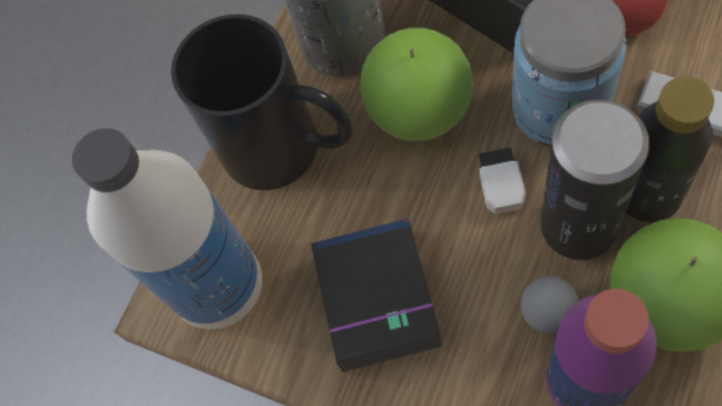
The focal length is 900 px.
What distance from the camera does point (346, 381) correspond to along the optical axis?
0.60 meters

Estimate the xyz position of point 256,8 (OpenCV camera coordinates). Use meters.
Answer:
(-0.191, -0.354, 1.635)

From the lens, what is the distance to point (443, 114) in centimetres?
61.0

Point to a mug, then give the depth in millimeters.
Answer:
(236,79), 650 millimeters

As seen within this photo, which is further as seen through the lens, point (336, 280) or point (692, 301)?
point (336, 280)

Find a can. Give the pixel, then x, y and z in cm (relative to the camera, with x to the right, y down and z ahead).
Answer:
(591, 177), at (12.7, -1.4, 49.1)

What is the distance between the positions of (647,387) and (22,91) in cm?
136.1

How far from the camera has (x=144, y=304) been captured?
0.64 meters

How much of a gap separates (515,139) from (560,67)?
108 mm

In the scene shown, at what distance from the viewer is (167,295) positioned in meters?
0.55

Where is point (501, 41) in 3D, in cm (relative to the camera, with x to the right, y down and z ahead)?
(10.7, -12.3, 67.9)

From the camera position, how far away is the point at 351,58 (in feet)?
2.18

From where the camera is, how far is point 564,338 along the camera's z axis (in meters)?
0.48

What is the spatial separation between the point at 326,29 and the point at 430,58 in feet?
0.26

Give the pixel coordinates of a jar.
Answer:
(565,56)

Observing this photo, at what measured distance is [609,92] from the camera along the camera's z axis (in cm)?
58.8

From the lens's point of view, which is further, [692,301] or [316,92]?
[316,92]

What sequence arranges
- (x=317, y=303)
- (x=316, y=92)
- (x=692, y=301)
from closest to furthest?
(x=692, y=301) < (x=316, y=92) < (x=317, y=303)

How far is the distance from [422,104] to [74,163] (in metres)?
0.24

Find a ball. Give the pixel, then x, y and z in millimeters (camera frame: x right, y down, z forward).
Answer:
[547, 303], at (118, 63, 563)

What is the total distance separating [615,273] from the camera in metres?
0.55
